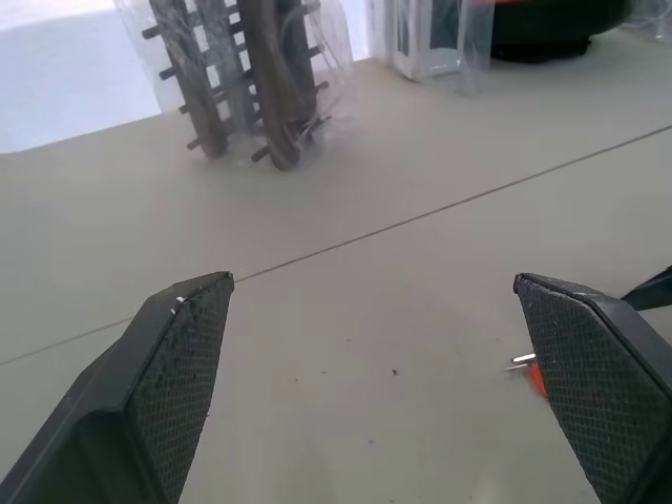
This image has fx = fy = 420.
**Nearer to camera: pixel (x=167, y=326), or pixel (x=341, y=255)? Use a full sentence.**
Of pixel (x=167, y=326) and pixel (x=341, y=255), the camera is closer to pixel (x=167, y=326).

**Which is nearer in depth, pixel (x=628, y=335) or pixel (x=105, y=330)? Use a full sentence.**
Of pixel (x=628, y=335) and pixel (x=105, y=330), the shallower in depth is pixel (x=628, y=335).

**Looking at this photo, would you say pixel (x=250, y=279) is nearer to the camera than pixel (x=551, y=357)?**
Nope.

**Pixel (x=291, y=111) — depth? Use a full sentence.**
The distance between the camera and pixel (x=291, y=111) comes out to 39.9 cm.

